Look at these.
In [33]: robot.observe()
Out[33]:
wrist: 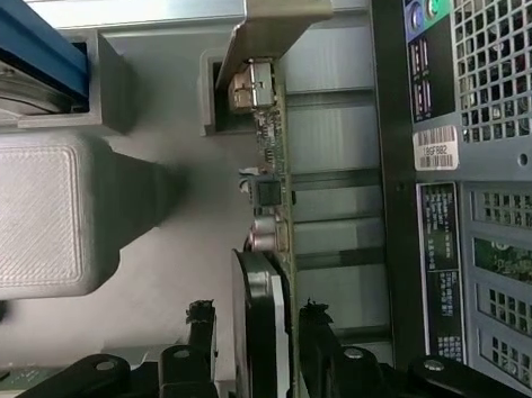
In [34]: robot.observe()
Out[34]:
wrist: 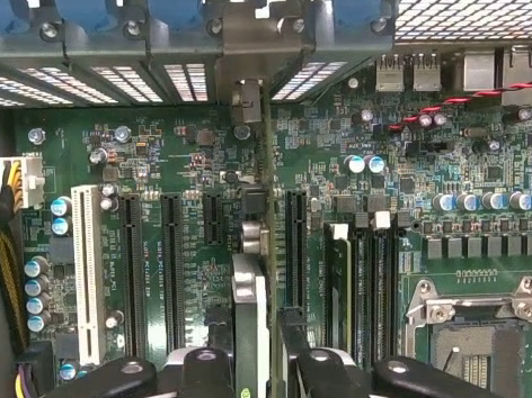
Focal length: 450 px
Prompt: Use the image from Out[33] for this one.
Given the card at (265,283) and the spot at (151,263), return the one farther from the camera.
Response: The spot at (151,263).

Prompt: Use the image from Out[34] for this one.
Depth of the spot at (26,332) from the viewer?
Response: 21.3 centimeters.

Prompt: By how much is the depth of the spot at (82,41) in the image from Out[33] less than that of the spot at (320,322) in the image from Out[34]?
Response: 6.5 centimeters.

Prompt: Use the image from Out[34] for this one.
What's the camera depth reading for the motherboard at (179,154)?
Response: 21.7 centimeters.

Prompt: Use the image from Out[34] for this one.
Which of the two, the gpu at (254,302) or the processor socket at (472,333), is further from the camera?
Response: The processor socket.

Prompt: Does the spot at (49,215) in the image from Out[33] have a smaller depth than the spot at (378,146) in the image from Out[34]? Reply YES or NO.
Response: YES.

